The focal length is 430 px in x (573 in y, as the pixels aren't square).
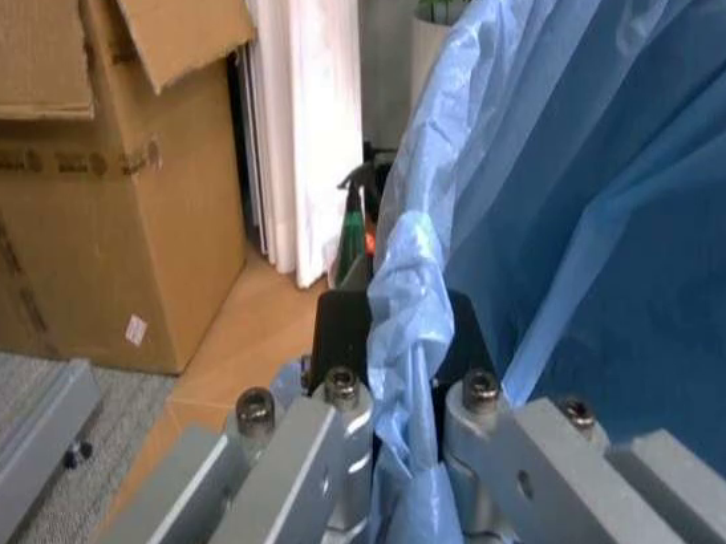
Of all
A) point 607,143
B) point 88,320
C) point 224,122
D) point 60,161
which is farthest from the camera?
point 224,122

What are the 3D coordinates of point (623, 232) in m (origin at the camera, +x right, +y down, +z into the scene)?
(0.123, -0.014, 0.206)

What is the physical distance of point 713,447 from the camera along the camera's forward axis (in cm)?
21.0

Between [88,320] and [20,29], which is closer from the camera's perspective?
[20,29]

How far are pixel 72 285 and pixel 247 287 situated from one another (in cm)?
34.1

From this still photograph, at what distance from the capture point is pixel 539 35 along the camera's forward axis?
0.458 ft

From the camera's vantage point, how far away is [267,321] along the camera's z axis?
34.71 inches

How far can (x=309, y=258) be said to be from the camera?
93.3cm

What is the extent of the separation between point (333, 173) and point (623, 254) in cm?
74.7

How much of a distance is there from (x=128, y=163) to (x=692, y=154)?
65.1cm

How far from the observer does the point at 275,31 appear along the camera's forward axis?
80.3cm

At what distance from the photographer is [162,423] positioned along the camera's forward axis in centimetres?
70.4

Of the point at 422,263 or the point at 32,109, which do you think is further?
the point at 32,109

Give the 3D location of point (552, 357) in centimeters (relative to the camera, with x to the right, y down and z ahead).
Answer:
(10.5, 3.6, 24.0)

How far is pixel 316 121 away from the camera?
34.06 inches

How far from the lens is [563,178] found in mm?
193

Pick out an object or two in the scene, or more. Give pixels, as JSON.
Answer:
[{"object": "blue bag", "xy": [410, 308]}]

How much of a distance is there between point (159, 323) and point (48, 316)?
0.718ft
